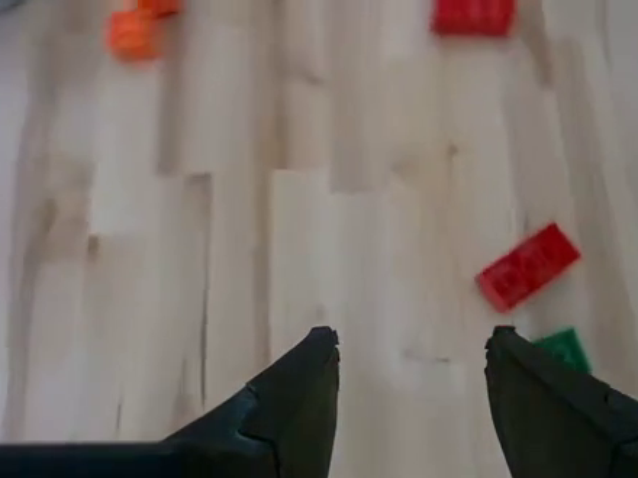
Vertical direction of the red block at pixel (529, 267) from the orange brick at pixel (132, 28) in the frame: down
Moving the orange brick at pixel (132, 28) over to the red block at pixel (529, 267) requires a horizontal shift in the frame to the right.
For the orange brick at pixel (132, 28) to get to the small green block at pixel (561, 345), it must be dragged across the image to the right.
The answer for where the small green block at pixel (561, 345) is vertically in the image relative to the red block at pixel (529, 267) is down.
